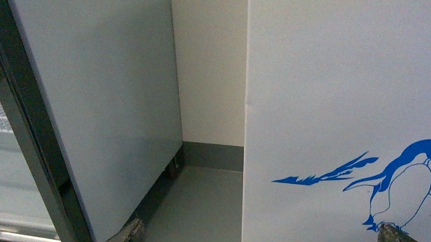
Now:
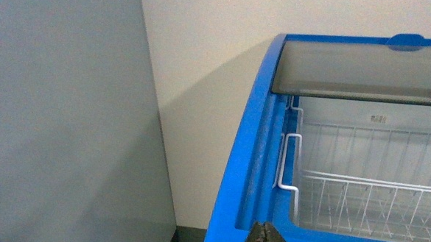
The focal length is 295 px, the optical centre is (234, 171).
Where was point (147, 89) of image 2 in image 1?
[172, 69]
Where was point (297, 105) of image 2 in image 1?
hidden
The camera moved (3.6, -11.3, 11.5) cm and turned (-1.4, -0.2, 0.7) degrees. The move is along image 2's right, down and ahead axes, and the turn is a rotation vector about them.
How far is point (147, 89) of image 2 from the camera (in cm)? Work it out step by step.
In image 1: (172, 69)
Lens distortion: small
Without the rotation = (172, 69) rotated by (1.4, 0.2, -0.7) degrees = (171, 62)
Shift in y = 62 − 89 = -27 px
Pixels from centre = 62 − 171 = -109 px
Depth = (focal length × move down − pixels from centre × move ahead) / shift = (295 × (-11.3) − (-109) × 11.5) / (-27) = (-3333.5 − (-1253.5)) / (-27) = -2080 / (-27) = 77.0 cm
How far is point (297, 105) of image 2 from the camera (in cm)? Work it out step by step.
In image 1: hidden, so can't triangulate
Depth ≈ 52.4 cm
